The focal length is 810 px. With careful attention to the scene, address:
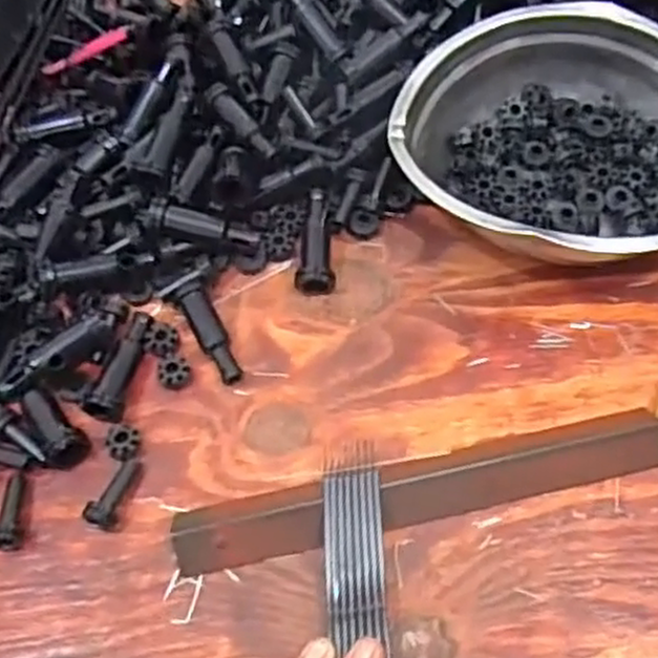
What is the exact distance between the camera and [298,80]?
55.1 centimetres

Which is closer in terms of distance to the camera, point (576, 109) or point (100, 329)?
point (100, 329)

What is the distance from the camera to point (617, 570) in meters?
0.408

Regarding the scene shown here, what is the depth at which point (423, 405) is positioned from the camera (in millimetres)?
463

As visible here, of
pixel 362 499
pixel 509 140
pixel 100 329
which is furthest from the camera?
pixel 509 140

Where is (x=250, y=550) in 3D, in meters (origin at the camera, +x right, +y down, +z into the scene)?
(-0.040, 0.115, 0.423)

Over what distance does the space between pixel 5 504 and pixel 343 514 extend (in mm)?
182

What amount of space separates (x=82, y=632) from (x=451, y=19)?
1.485 feet

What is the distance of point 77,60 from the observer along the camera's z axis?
58.8 cm

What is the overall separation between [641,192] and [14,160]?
0.410m

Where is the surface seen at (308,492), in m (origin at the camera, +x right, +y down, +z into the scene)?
(-0.011, 0.087, 0.428)

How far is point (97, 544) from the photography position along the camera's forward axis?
440 mm

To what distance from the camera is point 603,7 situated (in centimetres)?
50.9

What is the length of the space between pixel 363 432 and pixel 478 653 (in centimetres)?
13.1

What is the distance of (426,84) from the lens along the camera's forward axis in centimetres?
50.6

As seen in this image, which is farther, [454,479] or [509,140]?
[509,140]

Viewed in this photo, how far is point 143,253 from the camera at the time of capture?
1.642ft

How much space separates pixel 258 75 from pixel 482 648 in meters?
0.384

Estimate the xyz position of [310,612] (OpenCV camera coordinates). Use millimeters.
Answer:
(-9, 143, 409)

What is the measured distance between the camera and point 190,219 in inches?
19.47

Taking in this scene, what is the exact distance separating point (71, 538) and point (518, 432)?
0.250 meters

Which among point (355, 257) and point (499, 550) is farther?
point (355, 257)

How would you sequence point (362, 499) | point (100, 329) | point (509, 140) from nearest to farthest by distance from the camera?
point (362, 499) → point (100, 329) → point (509, 140)
